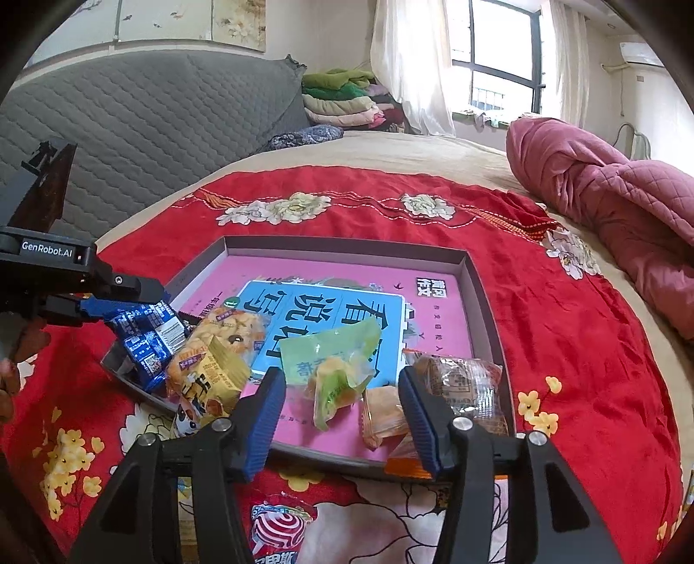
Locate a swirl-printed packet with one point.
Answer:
[277, 529]

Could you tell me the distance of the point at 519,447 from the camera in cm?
6.4

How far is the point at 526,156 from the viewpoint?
19.94 inches

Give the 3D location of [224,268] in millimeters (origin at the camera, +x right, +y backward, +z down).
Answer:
(-148, -304, -43)

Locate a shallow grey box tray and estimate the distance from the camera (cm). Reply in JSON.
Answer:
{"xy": [481, 299], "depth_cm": 21.1}

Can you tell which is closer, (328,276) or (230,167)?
(328,276)

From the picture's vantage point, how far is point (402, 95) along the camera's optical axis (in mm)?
1874

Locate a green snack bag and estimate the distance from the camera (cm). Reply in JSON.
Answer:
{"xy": [334, 364], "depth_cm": 15.5}

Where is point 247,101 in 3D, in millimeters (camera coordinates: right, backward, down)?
(-446, -902, -926)

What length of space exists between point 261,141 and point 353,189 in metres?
0.902

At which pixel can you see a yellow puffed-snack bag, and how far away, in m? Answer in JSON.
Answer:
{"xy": [217, 360], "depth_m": 0.122}

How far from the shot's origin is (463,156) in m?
0.881

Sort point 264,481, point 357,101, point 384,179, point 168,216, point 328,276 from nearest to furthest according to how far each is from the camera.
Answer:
1. point 264,481
2. point 328,276
3. point 168,216
4. point 384,179
5. point 357,101

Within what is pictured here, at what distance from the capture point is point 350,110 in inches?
56.80

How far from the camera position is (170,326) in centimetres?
17.4

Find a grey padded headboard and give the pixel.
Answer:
(143, 121)

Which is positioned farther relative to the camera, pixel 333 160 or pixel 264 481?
pixel 333 160

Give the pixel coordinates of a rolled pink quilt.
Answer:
(616, 204)

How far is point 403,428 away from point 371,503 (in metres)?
0.048

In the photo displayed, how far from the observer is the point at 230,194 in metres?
0.520

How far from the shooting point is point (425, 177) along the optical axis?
535mm

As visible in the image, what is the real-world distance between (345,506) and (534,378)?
0.165 m

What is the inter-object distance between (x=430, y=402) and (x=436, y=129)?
8.638 ft
